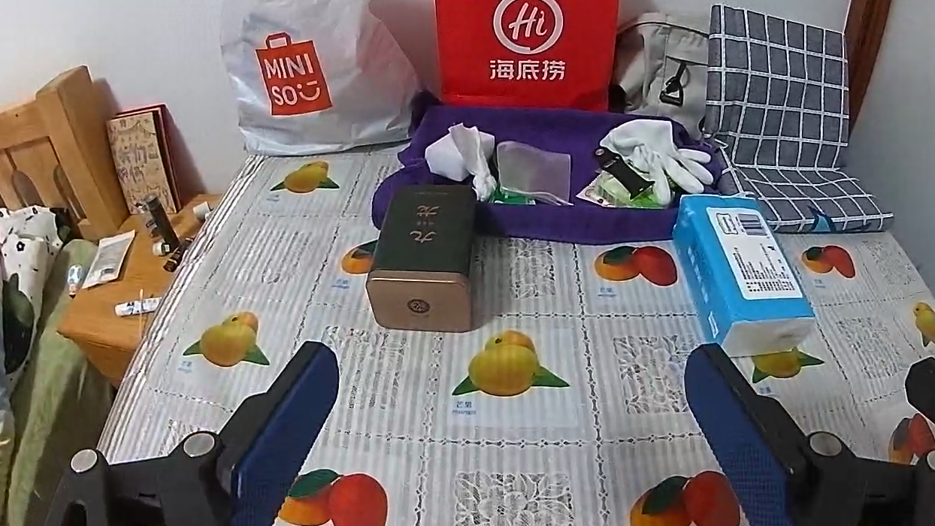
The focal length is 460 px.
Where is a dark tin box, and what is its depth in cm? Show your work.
Pixel: (426, 259)
Opposite edges: (373, 256), (471, 258)
Apparent size = √((471 - 373)² + (258 - 256)²) = 98 px
True size ≈ 7.8 cm
Distance from the camera = focal length × true size / apparent size = 460 × 7.8 / 98 = 36.6 cm
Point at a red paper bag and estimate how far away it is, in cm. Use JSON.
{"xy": [528, 22], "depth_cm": 53.1}
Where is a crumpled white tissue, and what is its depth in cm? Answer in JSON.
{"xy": [456, 154], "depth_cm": 50.5}
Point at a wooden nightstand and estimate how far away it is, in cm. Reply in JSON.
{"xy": [122, 293], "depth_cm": 57.1}
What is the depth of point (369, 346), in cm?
36.2
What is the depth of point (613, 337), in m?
0.379
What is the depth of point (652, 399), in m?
0.329
